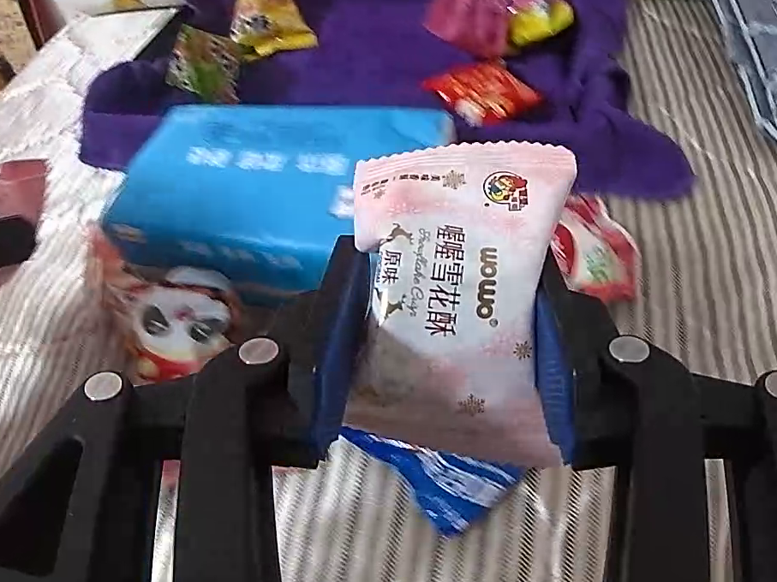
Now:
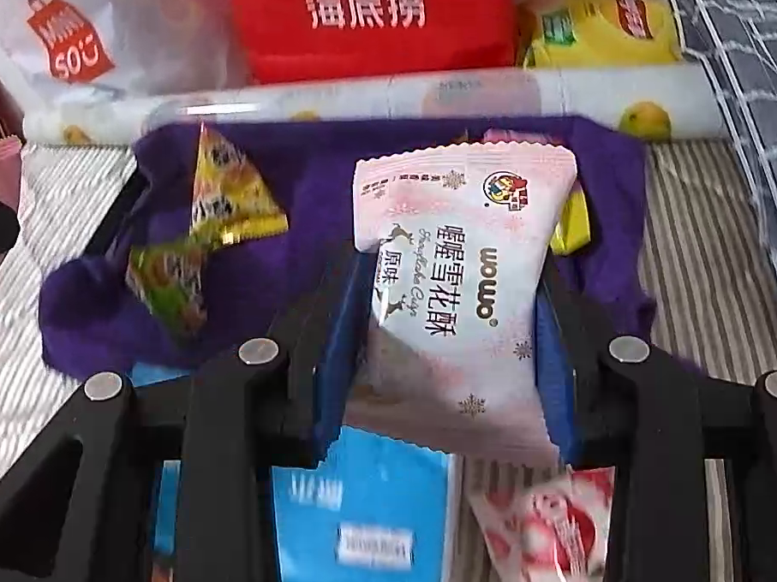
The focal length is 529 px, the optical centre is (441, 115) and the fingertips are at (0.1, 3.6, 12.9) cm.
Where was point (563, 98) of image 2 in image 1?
out of view
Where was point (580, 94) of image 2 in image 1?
out of view
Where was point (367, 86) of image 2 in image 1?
out of view
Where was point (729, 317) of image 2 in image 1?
[702, 115]
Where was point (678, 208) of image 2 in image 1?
[658, 39]
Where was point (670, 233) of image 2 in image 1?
[648, 53]
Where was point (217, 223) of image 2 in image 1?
[254, 37]
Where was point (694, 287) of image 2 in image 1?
[669, 90]
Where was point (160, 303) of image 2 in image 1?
[202, 77]
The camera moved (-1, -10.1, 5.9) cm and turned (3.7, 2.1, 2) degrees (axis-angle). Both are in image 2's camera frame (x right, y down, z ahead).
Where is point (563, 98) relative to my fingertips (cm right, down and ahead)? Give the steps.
In image 1: out of view, so can't triangulate
Depth ≈ 36.5 cm
Right of the camera ≈ 8.6 cm
Down from the camera ≈ -1.2 cm
Offset = (right, down, depth) − fingertips = (8.6, -1.2, 36.5) − (0.1, 3.6, 12.9) = (8.5, -4.8, 23.6) cm
Between the fingers? no
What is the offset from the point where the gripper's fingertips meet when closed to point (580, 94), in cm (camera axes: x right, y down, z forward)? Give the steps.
In image 1: out of view, so can't triangulate
Depth ≈ 36.6 cm
Right of the camera ≈ 9.9 cm
Down from the camera ≈ -1.5 cm
Offset = (right, down, depth) − fingertips = (9.9, -1.5, 36.6) − (0.1, 3.6, 12.9) = (9.8, -5.1, 23.7) cm
Between the fingers? no
